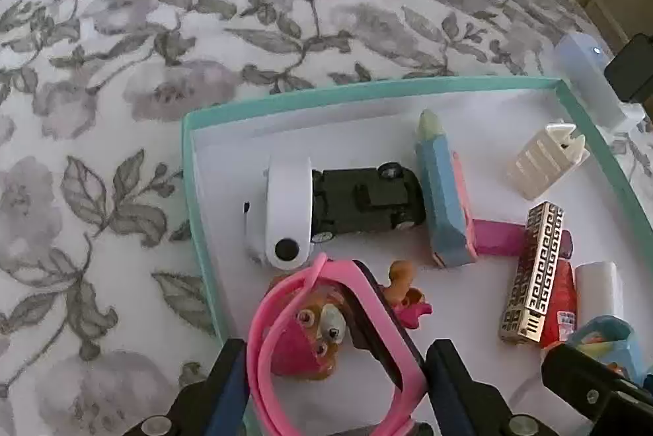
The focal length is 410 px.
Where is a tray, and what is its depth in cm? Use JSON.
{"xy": [346, 126], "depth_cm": 24.4}
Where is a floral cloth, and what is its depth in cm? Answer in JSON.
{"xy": [5, 284], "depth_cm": 16.9}
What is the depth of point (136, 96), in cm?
23.0
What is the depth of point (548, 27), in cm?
37.1
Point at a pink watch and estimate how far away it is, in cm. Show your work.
Position in the image: (284, 299)
Opposite edges: (257, 415), (401, 327)
Size in the image = √((401 − 257)² + (415 − 327)²) = 169 px
Actual size ≈ 5.2 cm
Depth = focal length × actual size / size in the image = 410 × 5.2 / 169 = 12.6 cm
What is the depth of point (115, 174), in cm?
20.7
